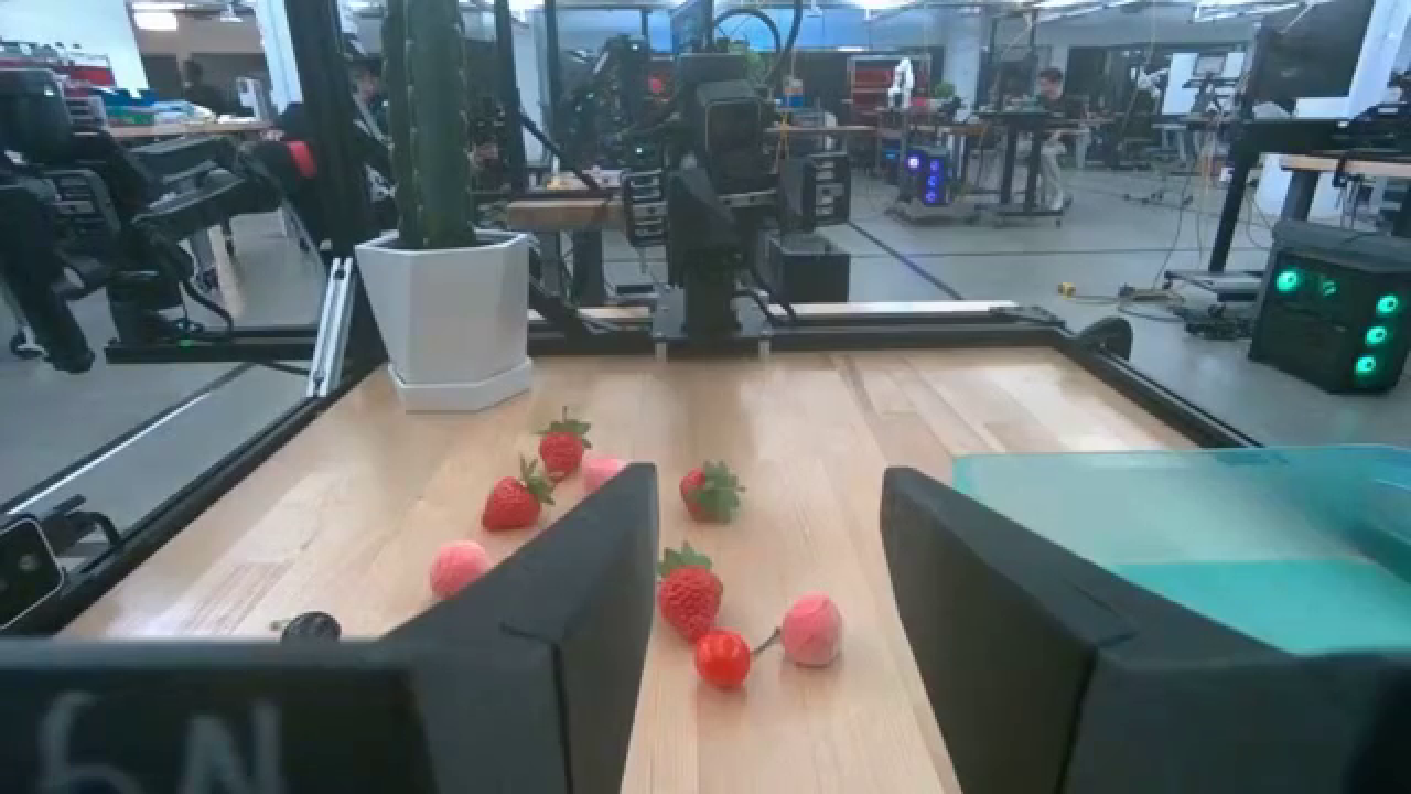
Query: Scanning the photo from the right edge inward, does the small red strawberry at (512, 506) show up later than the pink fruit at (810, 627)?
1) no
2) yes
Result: 2) yes
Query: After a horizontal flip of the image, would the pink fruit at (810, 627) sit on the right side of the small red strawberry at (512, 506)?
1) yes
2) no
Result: 2) no
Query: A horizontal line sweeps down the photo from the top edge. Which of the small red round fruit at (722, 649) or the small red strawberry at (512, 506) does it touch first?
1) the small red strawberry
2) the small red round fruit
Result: 1) the small red strawberry
